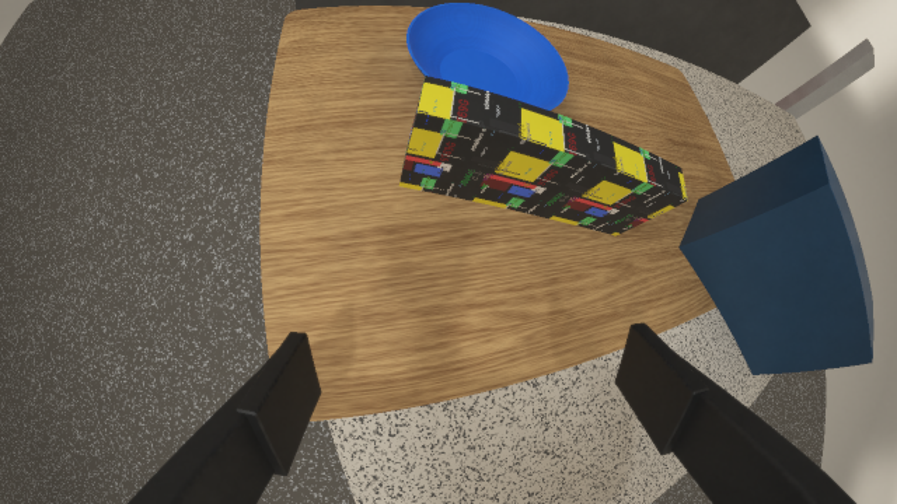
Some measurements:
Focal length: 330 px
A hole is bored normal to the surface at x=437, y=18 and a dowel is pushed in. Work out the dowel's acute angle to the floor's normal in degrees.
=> 51
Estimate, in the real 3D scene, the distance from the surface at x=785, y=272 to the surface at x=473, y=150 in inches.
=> 12.3
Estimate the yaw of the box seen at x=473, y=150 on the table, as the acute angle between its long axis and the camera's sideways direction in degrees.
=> 6
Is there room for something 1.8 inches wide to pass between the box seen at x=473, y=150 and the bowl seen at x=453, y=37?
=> nope
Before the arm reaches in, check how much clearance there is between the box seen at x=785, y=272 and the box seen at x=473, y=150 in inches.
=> 3.8
